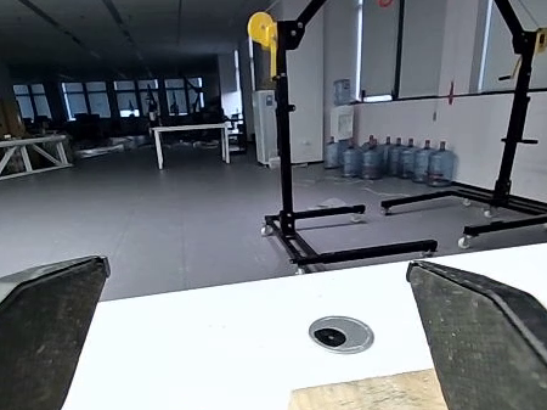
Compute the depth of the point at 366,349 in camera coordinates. 31.2 centimeters
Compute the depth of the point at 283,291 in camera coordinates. 42.0 centimeters
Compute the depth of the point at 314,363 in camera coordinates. 29.9 centimeters
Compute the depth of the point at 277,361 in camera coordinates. 30.3 centimeters
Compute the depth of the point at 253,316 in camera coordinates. 37.1 centimeters
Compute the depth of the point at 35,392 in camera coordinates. 6.3 centimeters
